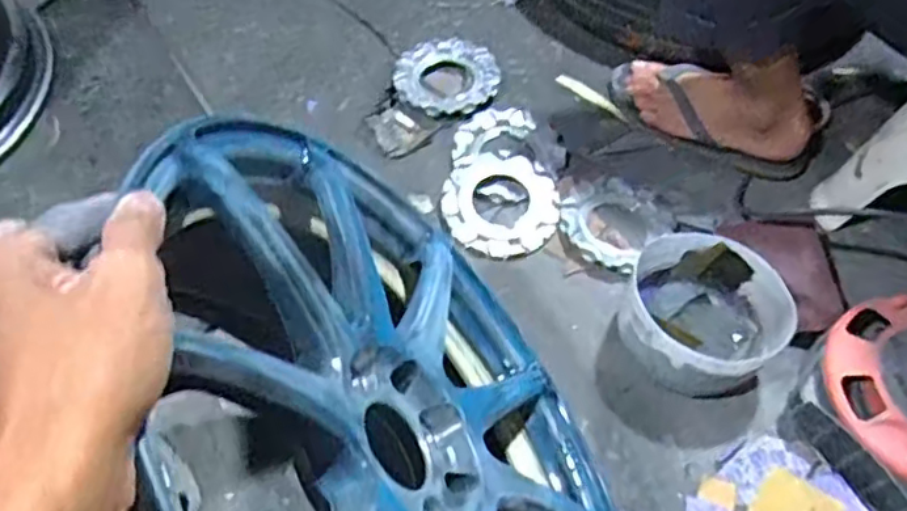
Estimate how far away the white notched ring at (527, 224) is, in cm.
90.1
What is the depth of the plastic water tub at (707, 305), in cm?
79.6
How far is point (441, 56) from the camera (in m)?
0.995
